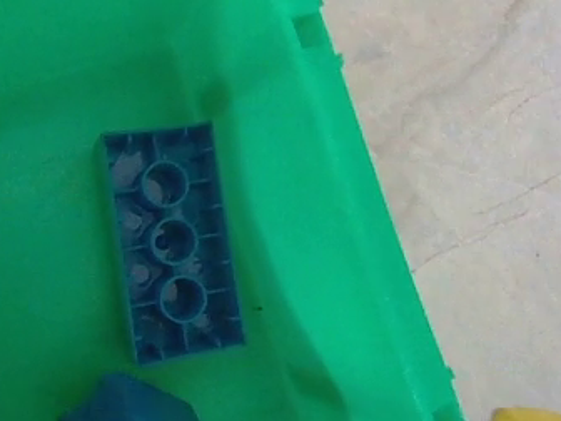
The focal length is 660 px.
- What distance separates pixel [483, 294] from the camera? Measure in cm. Number only.
= 24.3
- what is distance of the green container at [351, 211] to the camera
Measure in cm. Number only.
= 14.5
- checking depth order, pixel [391, 147] or pixel [126, 77] nearer the camera?
= pixel [126, 77]
- Which lies at a shorter distance from the camera: pixel [323, 187] or pixel [281, 303]?
= pixel [323, 187]
